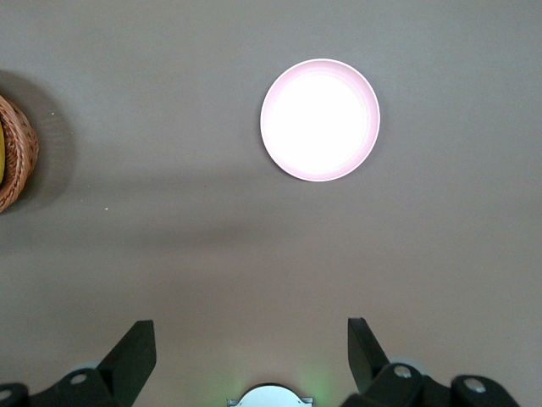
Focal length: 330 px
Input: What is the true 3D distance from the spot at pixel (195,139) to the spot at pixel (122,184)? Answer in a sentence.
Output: Measured point to point, the spot at pixel (195,139) and the spot at pixel (122,184) are 15.9 centimetres apart.
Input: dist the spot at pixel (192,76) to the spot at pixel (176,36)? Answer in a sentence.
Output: The spot at pixel (192,76) and the spot at pixel (176,36) are 6.6 centimetres apart.
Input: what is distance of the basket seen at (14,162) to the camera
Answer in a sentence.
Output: The image puts the basket seen at (14,162) at a depth of 55.9 centimetres.
